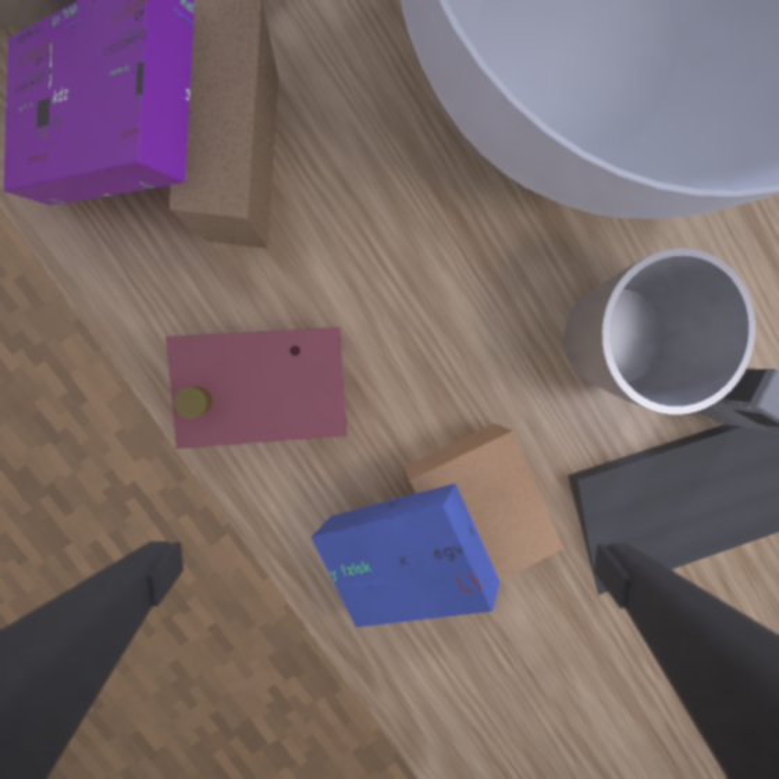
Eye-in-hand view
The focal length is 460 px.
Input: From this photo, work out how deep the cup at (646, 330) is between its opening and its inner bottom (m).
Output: 0.05
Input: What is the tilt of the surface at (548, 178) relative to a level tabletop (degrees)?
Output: 84
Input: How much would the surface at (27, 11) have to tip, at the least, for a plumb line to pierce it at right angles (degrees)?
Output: 90
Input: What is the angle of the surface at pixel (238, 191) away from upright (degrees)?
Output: 90
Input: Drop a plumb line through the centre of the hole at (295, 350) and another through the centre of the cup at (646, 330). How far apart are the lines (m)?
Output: 0.19
